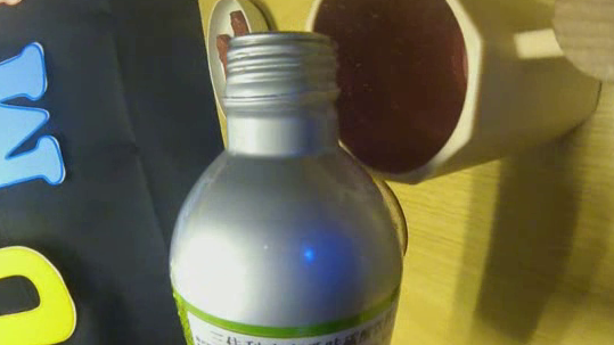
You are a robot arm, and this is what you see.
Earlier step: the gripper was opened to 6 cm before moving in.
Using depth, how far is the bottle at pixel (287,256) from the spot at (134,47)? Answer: ~75.3 centimetres
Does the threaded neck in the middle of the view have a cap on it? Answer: No cap can be seen on it, as the screw threads are bare.
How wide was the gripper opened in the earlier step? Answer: It was opened to 6 cm.
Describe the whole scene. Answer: A silver metal bottle with a green-edged label stands in the foreground on a light wood surface. Behind it are a pale container lying on its side with a dark reddish interior and a small white dish holding reddish pieces. On the left is a black sheet with large blue and yellow letter-like shapes.
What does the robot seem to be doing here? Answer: It seems to be approaching or handling a silver metal bottle on a table, though the exact goal isn't clear.
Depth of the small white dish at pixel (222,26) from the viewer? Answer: The small white dish at pixel (222,26) sits about 49.2 centimetres away.
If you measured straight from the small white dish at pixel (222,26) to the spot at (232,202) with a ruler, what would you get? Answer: ~49.2 centimetres
